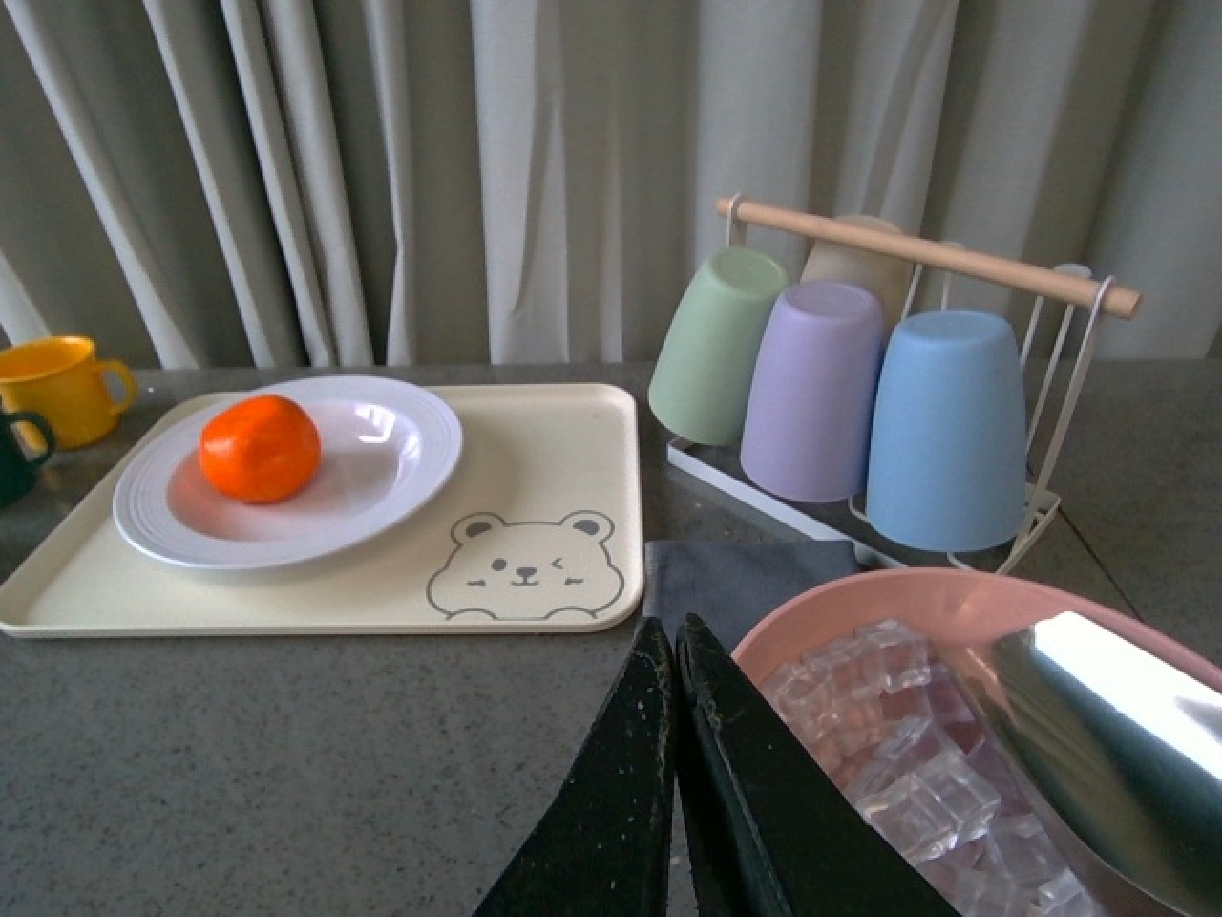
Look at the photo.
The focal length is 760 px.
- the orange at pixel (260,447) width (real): 7.5 cm
